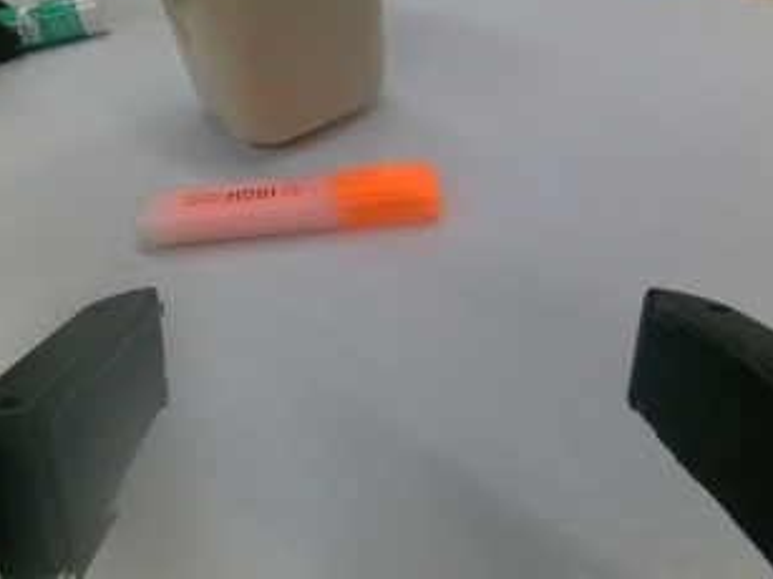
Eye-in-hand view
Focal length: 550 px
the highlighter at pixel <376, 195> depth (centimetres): 20.7
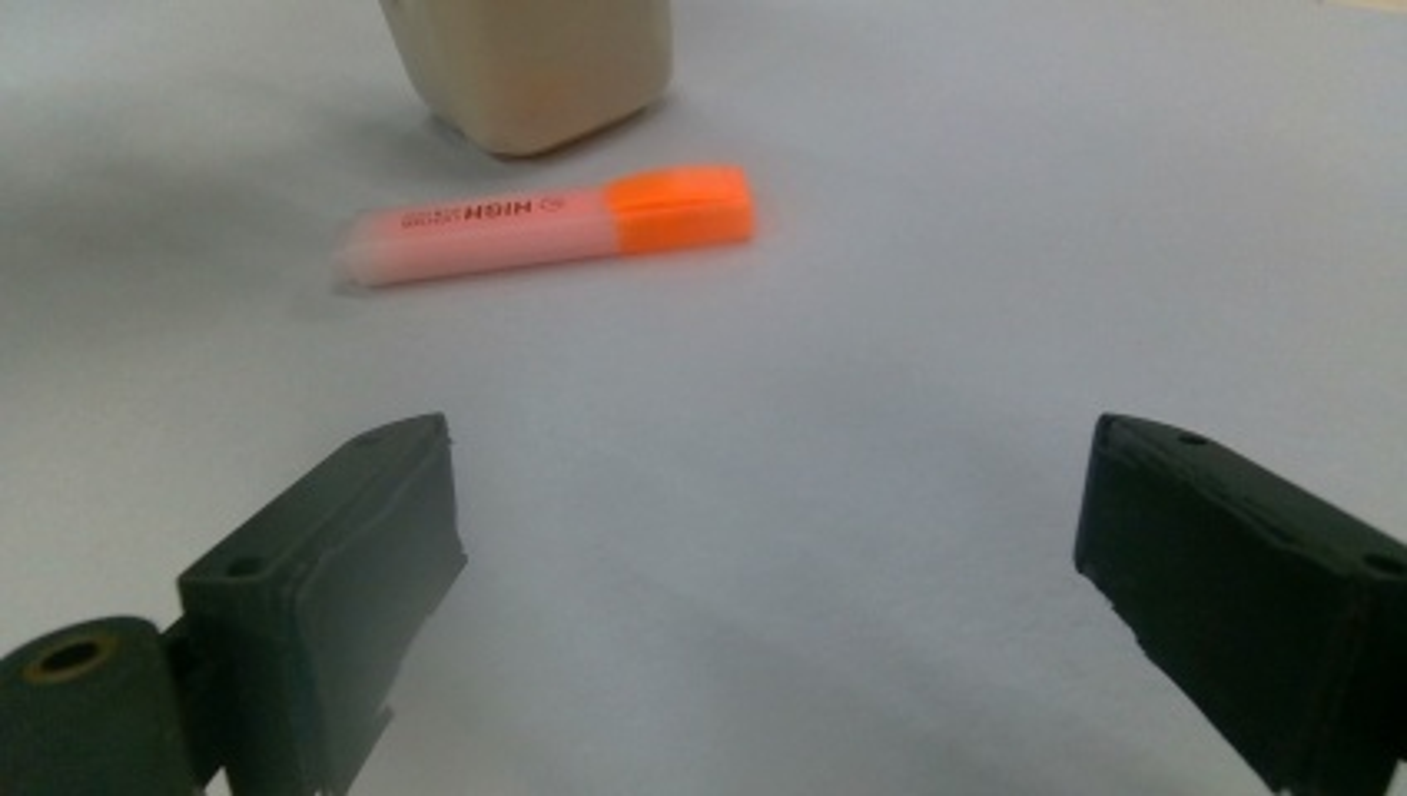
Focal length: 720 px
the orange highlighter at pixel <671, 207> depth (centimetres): 20.3
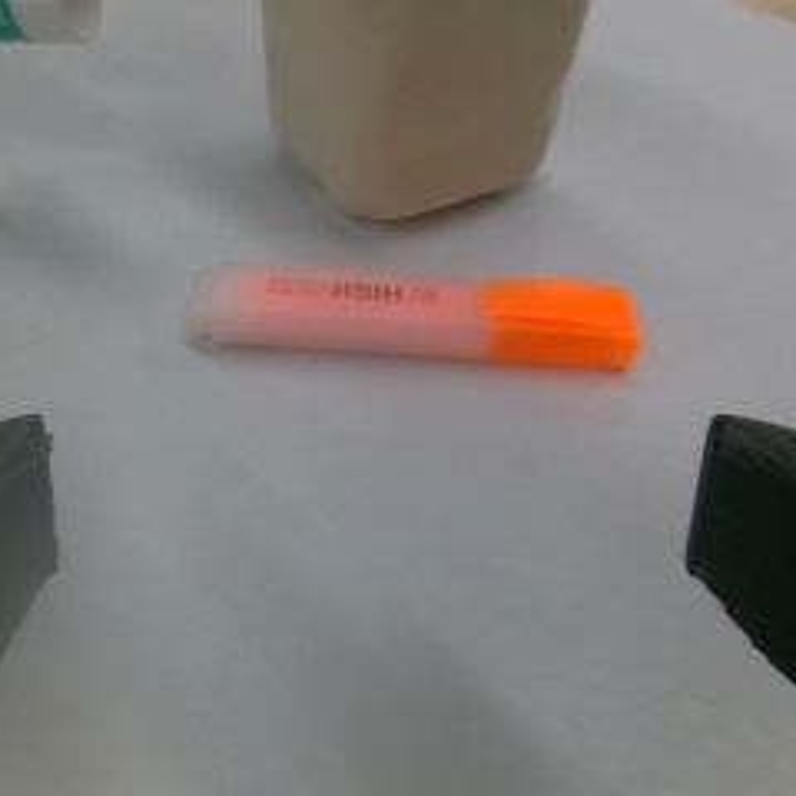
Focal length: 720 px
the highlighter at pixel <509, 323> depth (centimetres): 19.0
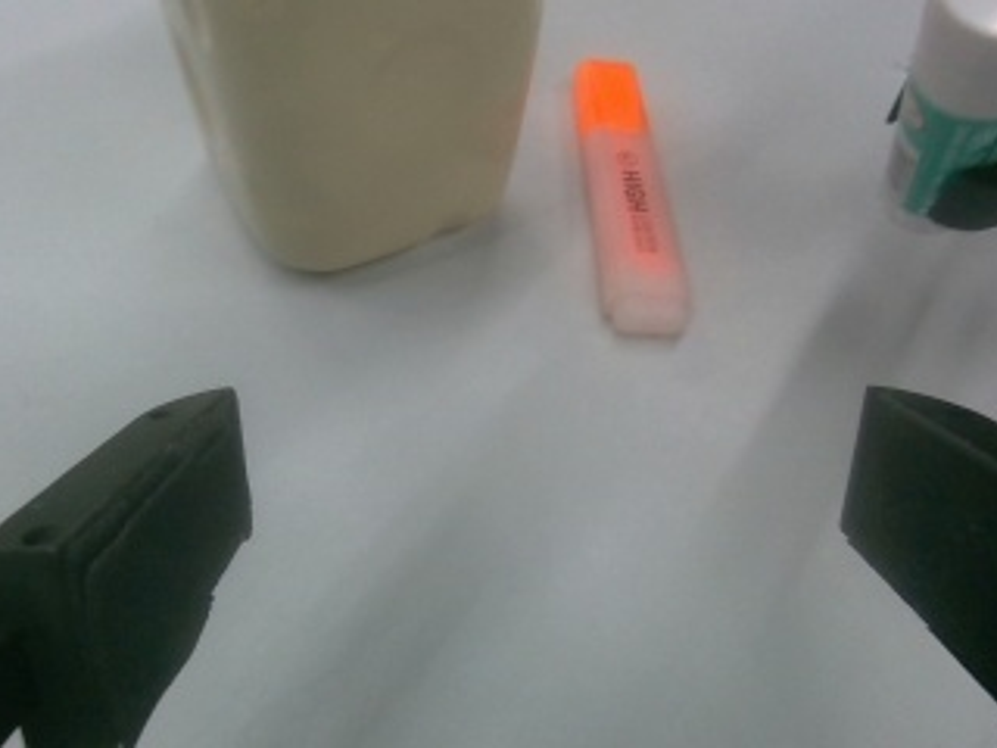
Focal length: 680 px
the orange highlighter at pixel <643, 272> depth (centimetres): 19.7
